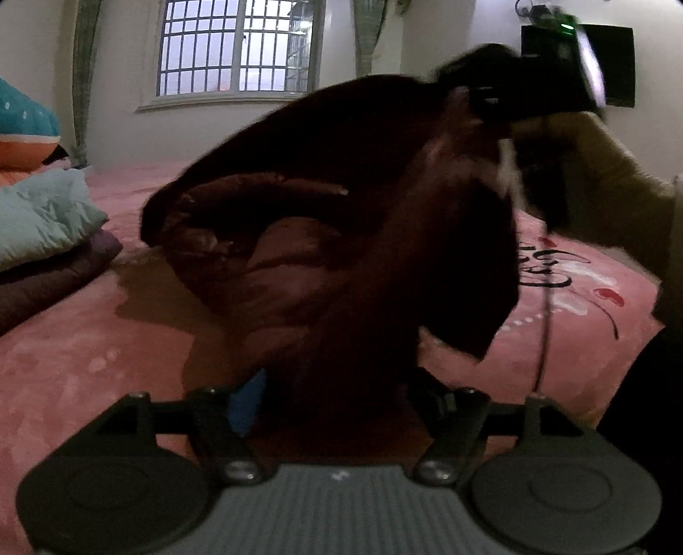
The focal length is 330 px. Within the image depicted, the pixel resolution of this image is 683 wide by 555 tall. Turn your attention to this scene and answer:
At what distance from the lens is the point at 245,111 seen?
221.6 cm

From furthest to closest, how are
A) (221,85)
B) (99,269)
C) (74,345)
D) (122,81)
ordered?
(221,85)
(122,81)
(99,269)
(74,345)

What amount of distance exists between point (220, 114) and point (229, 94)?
0.173 meters

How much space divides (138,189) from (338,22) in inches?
91.33

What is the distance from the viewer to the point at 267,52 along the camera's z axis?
7.200ft

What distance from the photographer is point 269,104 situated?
225.6 centimetres

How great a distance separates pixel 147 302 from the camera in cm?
30.0

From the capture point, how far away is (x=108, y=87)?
5.570 feet

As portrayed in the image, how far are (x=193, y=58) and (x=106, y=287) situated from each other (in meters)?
2.594

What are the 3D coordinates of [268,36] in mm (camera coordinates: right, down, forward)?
(-588, -1996, 2125)

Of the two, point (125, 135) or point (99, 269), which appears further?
point (125, 135)

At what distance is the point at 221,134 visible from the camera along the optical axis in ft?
7.289

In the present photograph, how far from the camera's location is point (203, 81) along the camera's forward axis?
6.960 feet

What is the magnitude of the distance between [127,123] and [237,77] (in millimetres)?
937

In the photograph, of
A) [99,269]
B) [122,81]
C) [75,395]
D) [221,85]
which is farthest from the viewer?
[221,85]

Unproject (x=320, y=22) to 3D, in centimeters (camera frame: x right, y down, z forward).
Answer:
(-16.4, -206.6, 207.0)

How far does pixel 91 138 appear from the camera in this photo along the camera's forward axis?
1786mm

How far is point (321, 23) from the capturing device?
2.068 m

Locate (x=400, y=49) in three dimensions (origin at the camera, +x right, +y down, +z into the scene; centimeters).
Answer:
(49.9, -194.9, 228.0)

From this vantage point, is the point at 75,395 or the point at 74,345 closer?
the point at 75,395

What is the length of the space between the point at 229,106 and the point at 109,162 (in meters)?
1.022

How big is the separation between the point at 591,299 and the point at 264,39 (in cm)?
283.7

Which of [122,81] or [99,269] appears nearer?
[99,269]
